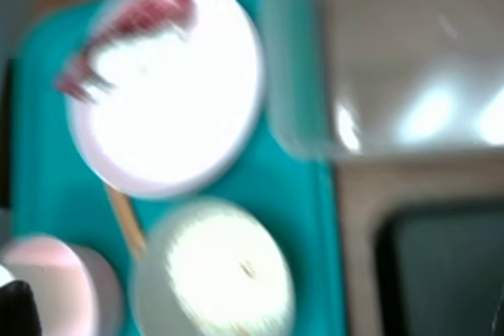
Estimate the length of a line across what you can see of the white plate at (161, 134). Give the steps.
Physical size: about 18.1 cm
Opposite edges: (109, 183), (242, 10)
Apparent size = sqrt((242 - 109)^2 + (183 - 10)^2) = 218 px
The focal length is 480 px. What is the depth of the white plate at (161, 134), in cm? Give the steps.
Distance from the camera = focal length * physical size / apparent size = 480 * 18.1 / 218 = 39.9 cm
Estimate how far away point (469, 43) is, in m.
0.32
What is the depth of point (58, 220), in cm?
44.2
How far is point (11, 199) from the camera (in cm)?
46.1
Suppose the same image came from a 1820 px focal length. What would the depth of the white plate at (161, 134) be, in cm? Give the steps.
Distance from the camera = focal length * physical size / apparent size = 1820 * 18.1 / 218 = 151.1 cm
